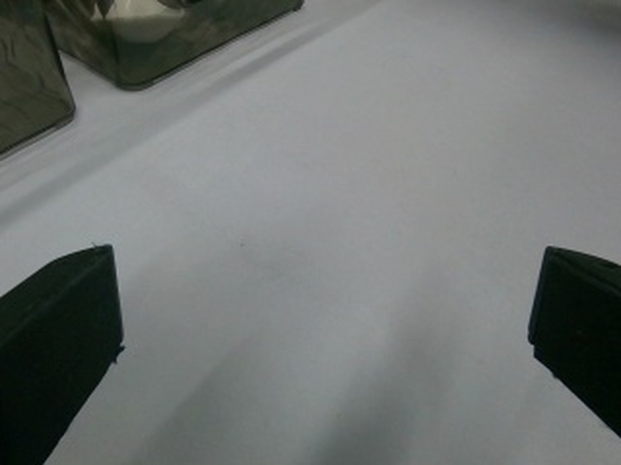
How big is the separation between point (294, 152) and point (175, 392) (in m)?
0.113

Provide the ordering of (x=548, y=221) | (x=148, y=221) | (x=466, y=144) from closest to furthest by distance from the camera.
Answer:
(x=148, y=221)
(x=548, y=221)
(x=466, y=144)

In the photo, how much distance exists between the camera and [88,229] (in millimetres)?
146

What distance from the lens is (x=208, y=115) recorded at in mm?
196

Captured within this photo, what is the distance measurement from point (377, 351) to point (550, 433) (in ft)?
0.177

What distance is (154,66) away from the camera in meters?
0.200

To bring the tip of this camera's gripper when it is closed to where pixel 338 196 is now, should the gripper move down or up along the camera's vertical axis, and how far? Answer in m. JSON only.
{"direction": "up", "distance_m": 0.021}

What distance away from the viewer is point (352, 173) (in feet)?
0.608

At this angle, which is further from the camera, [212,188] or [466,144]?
[466,144]

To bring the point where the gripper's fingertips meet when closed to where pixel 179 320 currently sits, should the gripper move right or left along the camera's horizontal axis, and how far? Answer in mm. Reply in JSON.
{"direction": "left", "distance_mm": 45}

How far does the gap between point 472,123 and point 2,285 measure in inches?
8.60

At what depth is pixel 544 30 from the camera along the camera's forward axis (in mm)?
311

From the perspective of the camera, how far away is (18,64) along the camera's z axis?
147 millimetres

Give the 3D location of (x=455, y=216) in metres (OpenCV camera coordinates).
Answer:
(0.060, -0.007, 0.178)

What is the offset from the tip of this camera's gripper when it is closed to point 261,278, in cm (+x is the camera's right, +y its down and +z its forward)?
(-2.1, 0.9, 3.2)

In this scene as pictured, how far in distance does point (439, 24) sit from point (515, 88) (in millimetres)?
78

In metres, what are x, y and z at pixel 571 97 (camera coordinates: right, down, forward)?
(0.153, -0.079, 0.254)

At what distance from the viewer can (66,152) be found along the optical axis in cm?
16.8

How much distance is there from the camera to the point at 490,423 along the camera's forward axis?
12.6cm

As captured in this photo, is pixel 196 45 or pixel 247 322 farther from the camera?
pixel 196 45

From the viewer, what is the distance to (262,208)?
0.541 ft

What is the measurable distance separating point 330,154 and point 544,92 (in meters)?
0.150

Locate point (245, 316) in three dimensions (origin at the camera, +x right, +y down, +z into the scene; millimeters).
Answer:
(-21, 27, 135)

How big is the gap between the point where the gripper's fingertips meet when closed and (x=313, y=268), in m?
0.038

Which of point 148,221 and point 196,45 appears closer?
point 148,221

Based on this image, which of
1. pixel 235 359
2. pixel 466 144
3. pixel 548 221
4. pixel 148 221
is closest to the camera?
pixel 235 359
